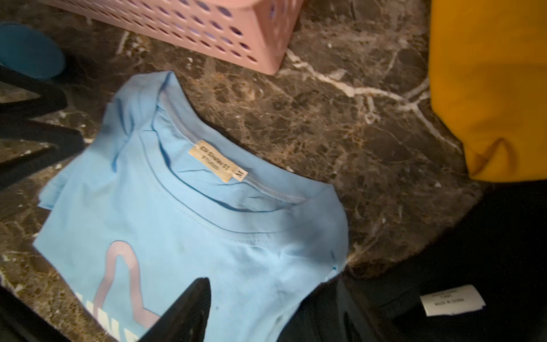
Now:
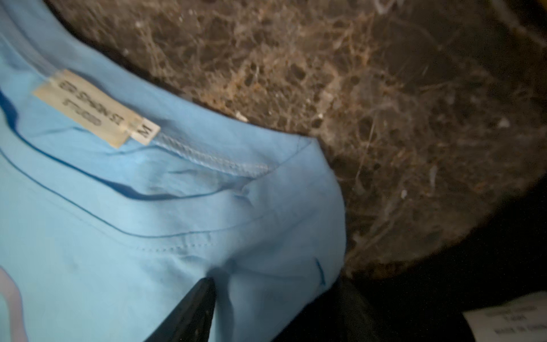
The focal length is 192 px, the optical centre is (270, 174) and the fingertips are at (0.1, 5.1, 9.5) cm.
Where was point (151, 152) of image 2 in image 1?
[242, 185]
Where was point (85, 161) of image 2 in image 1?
[204, 187]
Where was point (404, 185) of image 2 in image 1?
[383, 215]
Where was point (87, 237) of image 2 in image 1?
[194, 229]
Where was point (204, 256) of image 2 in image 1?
[264, 247]
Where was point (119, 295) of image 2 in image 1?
[207, 267]
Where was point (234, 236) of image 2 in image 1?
[284, 235]
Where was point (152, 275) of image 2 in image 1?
[234, 256]
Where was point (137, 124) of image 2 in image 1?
[235, 170]
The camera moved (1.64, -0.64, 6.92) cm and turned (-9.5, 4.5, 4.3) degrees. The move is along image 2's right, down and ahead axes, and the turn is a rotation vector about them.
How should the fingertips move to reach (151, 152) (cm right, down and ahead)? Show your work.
In image 1: (242, 185)
Lens distortion: small
Without the rotation = (242, 185) rotated by (9.5, -4.5, -4.3) degrees = (226, 156)
Parallax in x = 226 - 151 = 75 px
Pixels from centre = 226 - 270 = -44 px
Depth = (focal length * move right - pixels from centre * move ahead) / parallax = (192 * 1.64 - (-44) * 6.92) / 75 = (314.88 - (-304.48)) / 75 = 619.36 / 75 = 8.3 cm
Right of the camera = (x - centre x) * depth / focal length = (151 - 270) * 8.3 / 192 = -5.1 cm
Down from the camera = (y - centre y) * depth / focal length = (152 - 174) * 8.3 / 192 = -1.0 cm
Offset = (right, down, depth) - fingertips = (-5.1, -1.0, 8.3) - (0.1, 5.1, 9.5) = (-5.2, -6.1, -1.2) cm
Between the fingers? no
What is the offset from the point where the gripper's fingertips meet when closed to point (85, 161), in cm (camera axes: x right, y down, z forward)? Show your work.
In image 1: (204, 187)
Lens distortion: small
Without the rotation = (204, 187) rotated by (9.5, -4.5, -4.3) degrees = (187, 161)
Parallax in x = 187 - 85 = 102 px
Pixels from centre = 187 - 270 = -83 px
Depth = (focal length * move right - pixels from centre * move ahead) / parallax = (192 * 1.64 - (-83) * 6.92) / 102 = (314.88 - (-574.36)) / 102 = 889.24 / 102 = 8.7 cm
Right of the camera = (x - centre x) * depth / focal length = (85 - 270) * 8.7 / 192 = -8.4 cm
Down from the camera = (y - centre y) * depth / focal length = (161 - 174) * 8.7 / 192 = -0.6 cm
Offset = (right, down, depth) - fingertips = (-8.4, -0.6, 8.7) - (0.1, 5.1, 9.5) = (-8.5, -5.7, -0.8) cm
Between the fingers? no
